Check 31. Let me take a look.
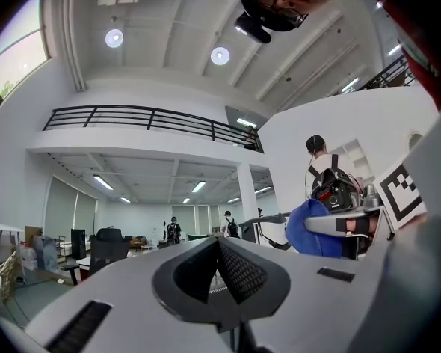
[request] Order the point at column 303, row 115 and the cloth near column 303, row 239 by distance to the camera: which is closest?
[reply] The cloth near column 303, row 239
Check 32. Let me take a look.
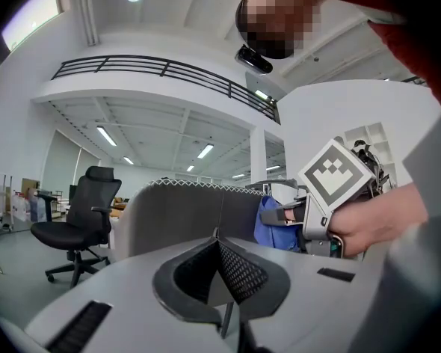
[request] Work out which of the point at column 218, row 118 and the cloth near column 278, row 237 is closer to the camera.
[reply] The cloth near column 278, row 237
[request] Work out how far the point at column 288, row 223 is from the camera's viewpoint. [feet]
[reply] 0.5 feet
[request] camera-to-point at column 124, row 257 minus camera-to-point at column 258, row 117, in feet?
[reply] -7.3 feet
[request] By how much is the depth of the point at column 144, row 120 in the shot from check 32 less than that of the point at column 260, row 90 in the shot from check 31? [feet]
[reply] 6.5 feet
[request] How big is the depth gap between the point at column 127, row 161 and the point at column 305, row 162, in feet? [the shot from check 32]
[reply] 7.2 feet
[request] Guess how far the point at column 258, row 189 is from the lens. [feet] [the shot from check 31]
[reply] 17.7 feet
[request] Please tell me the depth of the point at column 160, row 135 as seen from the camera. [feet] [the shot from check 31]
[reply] 6.4 feet
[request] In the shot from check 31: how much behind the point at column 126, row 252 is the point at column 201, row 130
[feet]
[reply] 6.0 feet
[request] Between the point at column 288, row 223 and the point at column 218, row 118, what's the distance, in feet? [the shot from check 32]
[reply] 9.0 feet
